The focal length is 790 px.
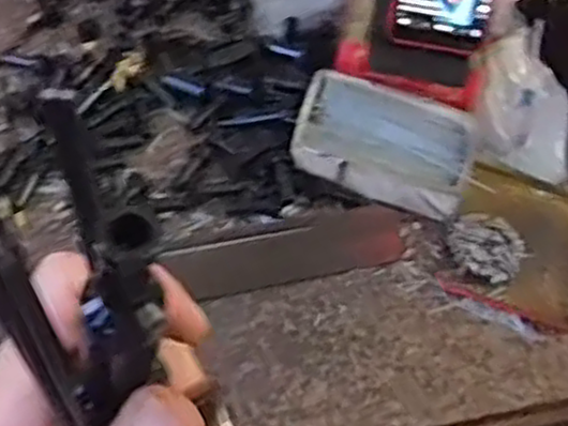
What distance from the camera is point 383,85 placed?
0.63m

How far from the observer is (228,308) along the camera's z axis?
21.13 inches

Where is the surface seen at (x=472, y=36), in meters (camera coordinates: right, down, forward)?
(0.147, -0.139, 0.616)

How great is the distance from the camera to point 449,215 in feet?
1.92

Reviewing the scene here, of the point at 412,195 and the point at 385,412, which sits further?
the point at 412,195

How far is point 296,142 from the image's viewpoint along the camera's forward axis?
584mm

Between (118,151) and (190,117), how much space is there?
0.07m

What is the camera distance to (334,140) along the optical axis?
59.5 cm

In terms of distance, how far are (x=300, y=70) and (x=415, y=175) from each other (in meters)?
0.14

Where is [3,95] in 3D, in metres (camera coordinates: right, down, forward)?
(-0.220, -0.092, 0.609)

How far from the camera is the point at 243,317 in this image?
0.53m

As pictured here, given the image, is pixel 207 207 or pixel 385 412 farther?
pixel 207 207

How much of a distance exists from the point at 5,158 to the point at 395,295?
298 mm

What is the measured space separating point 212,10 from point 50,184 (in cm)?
23.0

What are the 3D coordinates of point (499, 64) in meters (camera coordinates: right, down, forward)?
(0.182, -0.126, 0.667)

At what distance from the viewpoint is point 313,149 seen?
1.916 ft

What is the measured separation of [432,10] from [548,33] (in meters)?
0.14

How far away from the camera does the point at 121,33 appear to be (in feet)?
2.19

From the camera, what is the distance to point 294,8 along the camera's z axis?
0.70 meters

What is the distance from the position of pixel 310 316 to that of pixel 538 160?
23.1 cm
